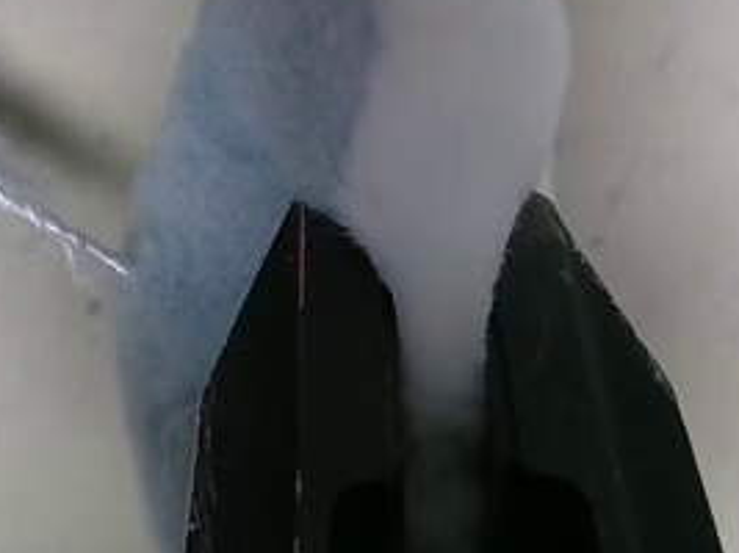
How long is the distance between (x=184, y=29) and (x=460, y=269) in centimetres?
6.3

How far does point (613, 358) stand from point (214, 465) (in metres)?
0.033

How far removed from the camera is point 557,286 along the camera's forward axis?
0.099 m

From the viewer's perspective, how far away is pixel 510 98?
107 mm

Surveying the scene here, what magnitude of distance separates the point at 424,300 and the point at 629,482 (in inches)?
1.01

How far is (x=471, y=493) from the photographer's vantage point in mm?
95

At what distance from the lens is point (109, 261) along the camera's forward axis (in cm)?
15.0

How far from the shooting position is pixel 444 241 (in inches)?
3.98

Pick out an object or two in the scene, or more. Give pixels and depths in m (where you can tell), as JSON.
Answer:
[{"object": "thin cord", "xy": [76, 236]}, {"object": "little plush", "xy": [258, 87], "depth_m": 0.118}]

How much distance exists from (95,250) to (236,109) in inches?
1.49

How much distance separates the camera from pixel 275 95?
0.115 m

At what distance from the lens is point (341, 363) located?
91mm

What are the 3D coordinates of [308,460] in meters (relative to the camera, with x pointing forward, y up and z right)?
(0.083, -0.013, -0.005)

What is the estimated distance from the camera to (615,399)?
88 mm

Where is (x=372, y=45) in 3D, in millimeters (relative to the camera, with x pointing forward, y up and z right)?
(107, 23, 0)
